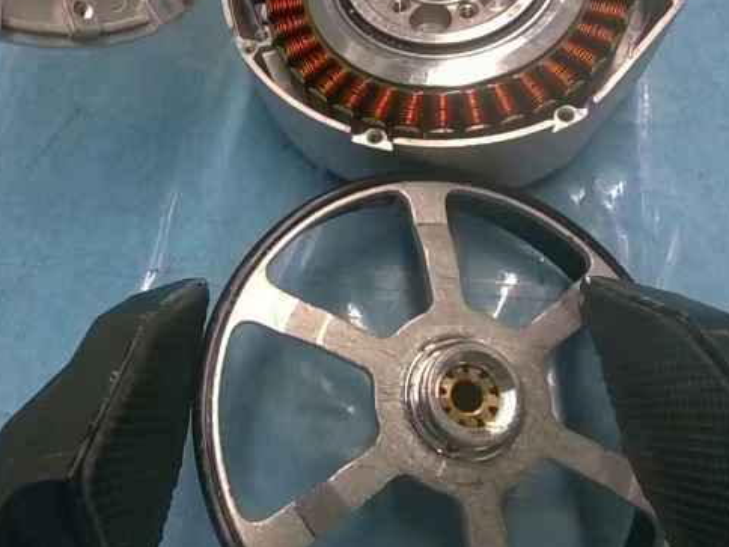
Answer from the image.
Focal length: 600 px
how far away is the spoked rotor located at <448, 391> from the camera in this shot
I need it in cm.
10.2 centimeters.
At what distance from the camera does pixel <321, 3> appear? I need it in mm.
124 millimeters.
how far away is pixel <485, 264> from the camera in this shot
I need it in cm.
13.1 centimeters.
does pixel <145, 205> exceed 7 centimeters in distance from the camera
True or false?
True.
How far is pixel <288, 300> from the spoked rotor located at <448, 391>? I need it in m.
0.031 meters.
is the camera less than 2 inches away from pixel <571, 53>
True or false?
False.
